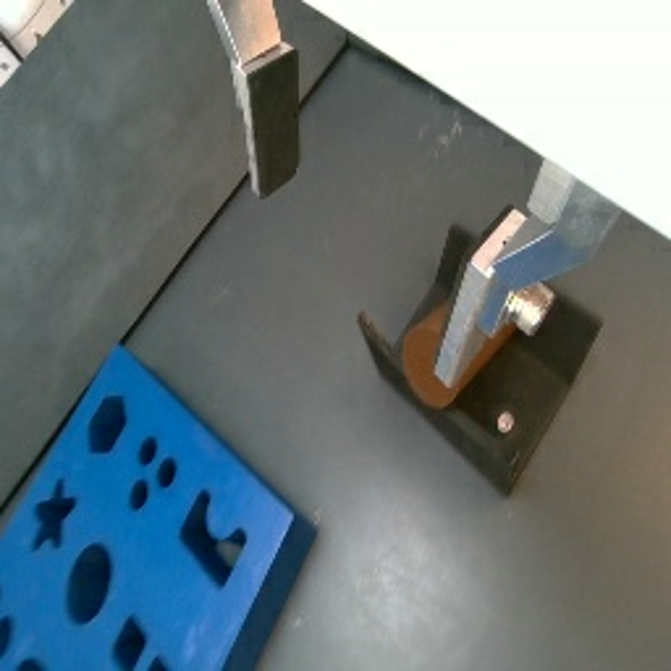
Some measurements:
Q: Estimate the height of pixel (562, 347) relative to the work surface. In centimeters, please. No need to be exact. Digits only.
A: 2
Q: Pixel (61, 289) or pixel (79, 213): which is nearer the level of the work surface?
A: pixel (61, 289)
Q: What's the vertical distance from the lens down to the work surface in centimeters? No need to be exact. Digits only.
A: 32
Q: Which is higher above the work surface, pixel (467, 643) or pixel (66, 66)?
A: pixel (66, 66)
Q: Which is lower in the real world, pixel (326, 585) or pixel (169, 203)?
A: pixel (326, 585)
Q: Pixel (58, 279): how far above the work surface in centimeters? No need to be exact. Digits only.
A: 7
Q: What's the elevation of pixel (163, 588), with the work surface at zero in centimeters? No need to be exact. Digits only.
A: 5
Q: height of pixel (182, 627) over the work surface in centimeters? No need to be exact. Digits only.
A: 5
